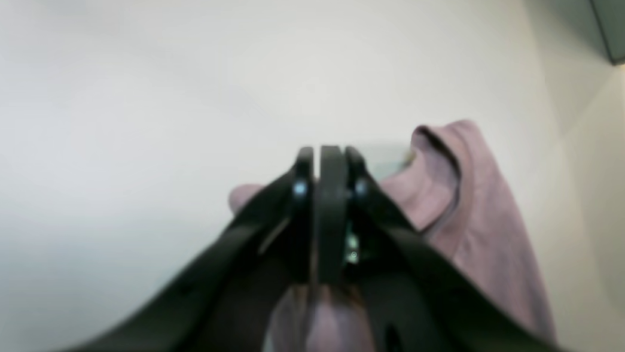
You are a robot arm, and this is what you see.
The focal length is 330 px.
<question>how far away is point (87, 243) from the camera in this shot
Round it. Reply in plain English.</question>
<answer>The depth of point (87, 243) is 15 cm.</answer>
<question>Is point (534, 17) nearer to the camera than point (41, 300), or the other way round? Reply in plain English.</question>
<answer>Of point (534, 17) and point (41, 300), the one nearer the lens is point (41, 300).</answer>
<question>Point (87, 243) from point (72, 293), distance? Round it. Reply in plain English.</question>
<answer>A straight line from point (87, 243) to point (72, 293) would be 2 cm long.</answer>
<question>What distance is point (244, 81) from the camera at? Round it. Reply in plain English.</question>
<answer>Point (244, 81) has a depth from the camera of 20 cm.</answer>
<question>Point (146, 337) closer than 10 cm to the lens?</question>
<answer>Yes.</answer>
